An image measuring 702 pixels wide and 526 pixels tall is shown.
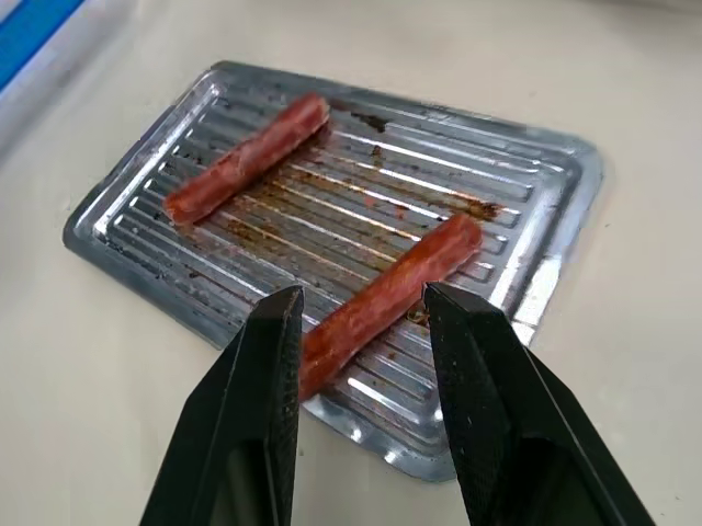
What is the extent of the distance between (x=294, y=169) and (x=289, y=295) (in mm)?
135

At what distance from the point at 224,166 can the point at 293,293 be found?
0.13 metres

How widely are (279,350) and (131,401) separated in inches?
6.31

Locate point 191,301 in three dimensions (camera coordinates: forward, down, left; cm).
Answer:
(19.3, 1.6, 6.8)

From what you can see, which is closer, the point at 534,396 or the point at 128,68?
the point at 534,396

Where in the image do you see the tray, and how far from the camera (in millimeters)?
[548,164], 175 millimeters

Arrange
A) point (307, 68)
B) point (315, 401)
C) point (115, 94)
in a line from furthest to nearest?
point (115, 94) → point (307, 68) → point (315, 401)

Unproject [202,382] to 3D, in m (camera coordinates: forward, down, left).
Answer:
(0.067, 0.018, 0.022)

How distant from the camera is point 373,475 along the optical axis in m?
0.16

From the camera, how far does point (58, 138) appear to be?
11.35 inches

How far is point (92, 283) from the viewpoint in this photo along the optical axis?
231 millimetres

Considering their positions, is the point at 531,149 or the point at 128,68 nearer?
the point at 531,149

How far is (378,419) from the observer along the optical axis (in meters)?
0.15

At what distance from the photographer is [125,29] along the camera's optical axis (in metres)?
0.32

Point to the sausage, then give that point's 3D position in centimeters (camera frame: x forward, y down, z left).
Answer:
[384, 301], at (16.0, 1.4, -1.5)

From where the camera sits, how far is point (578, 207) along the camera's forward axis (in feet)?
0.54

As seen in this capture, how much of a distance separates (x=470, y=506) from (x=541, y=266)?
11.2cm

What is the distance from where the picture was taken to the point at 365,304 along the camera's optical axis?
16.1cm

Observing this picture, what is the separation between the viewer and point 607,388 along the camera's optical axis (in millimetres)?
144
